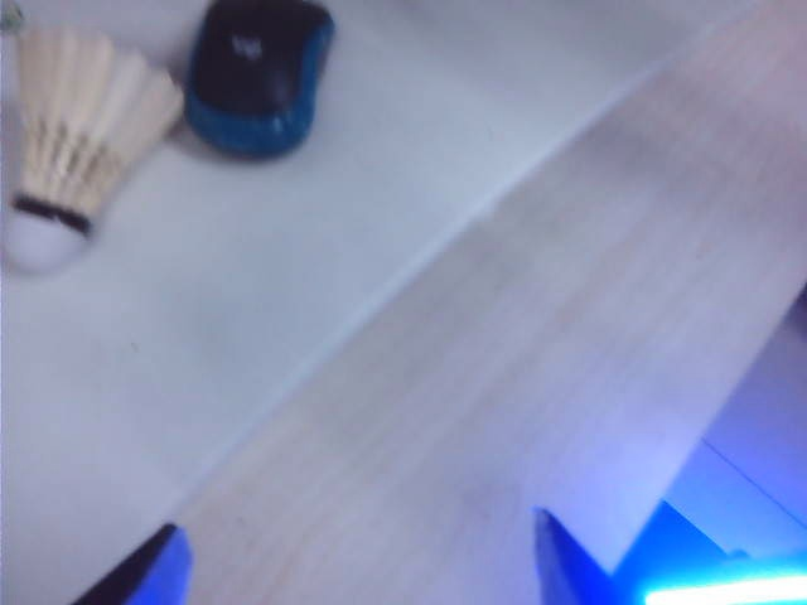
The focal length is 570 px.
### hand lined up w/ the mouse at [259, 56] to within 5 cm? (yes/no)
No

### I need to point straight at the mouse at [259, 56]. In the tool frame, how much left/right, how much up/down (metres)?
Aligning the claw with the mouse at [259, 56] in gripper coordinates takes 0.056 m to the left and 0.054 m up.

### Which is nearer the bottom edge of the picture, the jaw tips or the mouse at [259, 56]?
The jaw tips are nearer the bottom of the picture than the mouse at [259, 56].

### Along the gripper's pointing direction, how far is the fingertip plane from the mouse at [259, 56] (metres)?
The mouse at [259, 56] lies ahead of the gripper tips, along the gripper axis, by 0.188 m.

